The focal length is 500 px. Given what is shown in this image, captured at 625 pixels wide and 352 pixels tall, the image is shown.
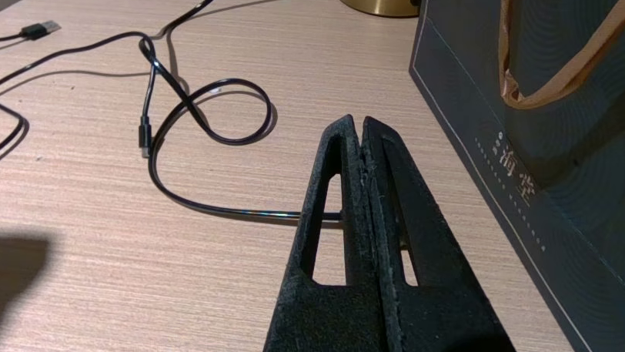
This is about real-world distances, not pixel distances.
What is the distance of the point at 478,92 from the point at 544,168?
0.074 meters

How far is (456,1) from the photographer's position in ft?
1.027

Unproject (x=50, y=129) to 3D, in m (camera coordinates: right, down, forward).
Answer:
(-0.190, -0.034, 0.360)

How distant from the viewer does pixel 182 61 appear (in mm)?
422

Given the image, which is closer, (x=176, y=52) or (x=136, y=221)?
(x=136, y=221)

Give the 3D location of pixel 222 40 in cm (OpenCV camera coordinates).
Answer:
(-8.2, -12.4, 44.7)

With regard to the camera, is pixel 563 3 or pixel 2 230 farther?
pixel 2 230

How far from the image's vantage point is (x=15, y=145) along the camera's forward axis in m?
0.348

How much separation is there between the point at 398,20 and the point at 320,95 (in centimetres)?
14.5

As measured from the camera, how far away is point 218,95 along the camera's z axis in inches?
15.35

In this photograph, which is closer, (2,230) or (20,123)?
(2,230)

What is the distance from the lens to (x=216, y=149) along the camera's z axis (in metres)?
0.347

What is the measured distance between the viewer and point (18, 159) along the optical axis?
33.8cm

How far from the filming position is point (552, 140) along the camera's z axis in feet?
0.793

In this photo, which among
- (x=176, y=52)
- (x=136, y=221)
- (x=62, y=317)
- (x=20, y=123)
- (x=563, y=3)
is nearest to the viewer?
(x=563, y=3)

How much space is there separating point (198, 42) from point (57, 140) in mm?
154

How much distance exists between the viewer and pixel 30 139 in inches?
13.86

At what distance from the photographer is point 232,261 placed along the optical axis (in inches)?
11.14

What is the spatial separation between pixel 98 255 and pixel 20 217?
62mm

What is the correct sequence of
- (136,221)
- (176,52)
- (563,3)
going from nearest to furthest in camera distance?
1. (563,3)
2. (136,221)
3. (176,52)

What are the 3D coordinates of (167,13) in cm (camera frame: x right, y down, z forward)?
(-14.1, -15.9, 47.9)

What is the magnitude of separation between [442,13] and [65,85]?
29.7cm

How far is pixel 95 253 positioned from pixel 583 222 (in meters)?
0.256
